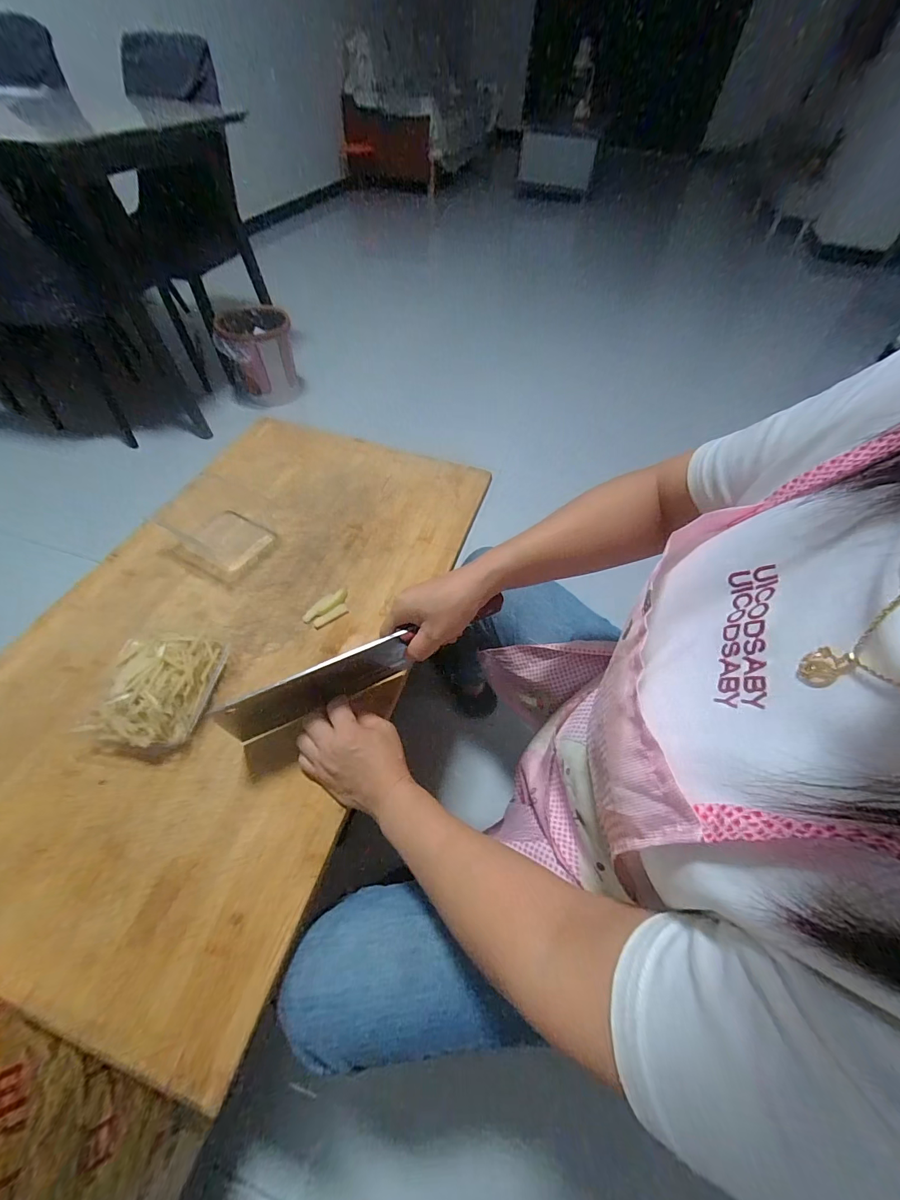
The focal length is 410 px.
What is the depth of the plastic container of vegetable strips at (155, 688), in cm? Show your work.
Edge pixels: (189, 635), (126, 753)
Actual size ≈ 14.1 cm
Size in the image = √((189 − 126)² + (753 − 635)²) = 134 px
Depth = focal length × actual size / size in the image = 410 × 14.1 / 134 = 43.1 cm
